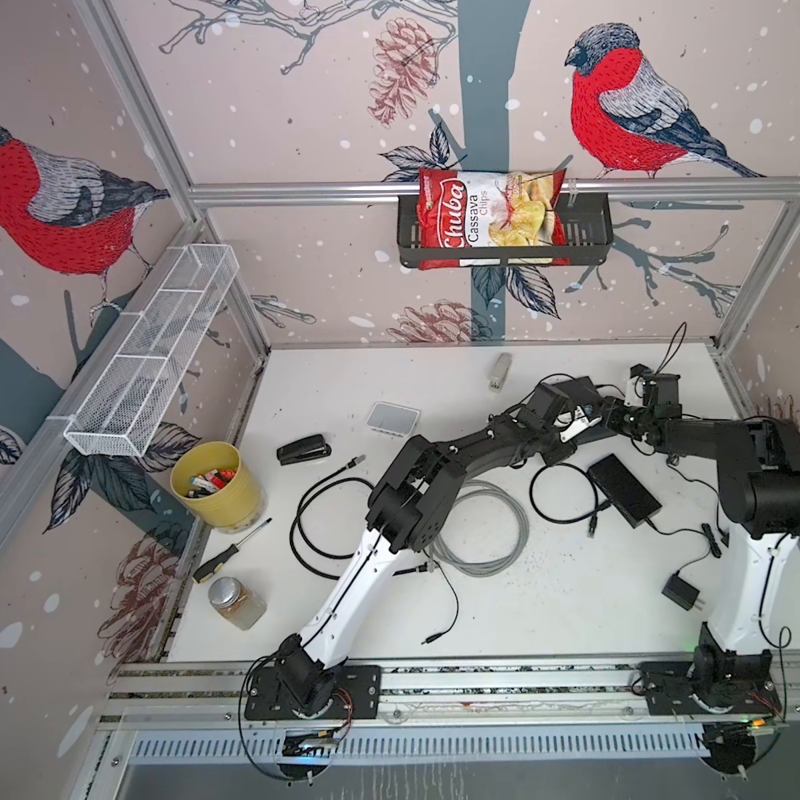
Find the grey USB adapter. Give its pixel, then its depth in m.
(501, 365), 1.147 m
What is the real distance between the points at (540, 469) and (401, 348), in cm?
49.9
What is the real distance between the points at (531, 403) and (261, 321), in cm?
75.2
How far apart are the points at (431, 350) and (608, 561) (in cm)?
66.3
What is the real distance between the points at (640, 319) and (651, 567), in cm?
61.8
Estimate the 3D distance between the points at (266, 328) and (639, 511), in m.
0.976
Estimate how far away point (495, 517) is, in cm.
93.7
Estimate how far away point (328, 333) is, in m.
1.253
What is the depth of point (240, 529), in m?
0.919
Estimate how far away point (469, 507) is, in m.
0.947
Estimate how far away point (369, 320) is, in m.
1.225
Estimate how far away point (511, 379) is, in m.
1.134
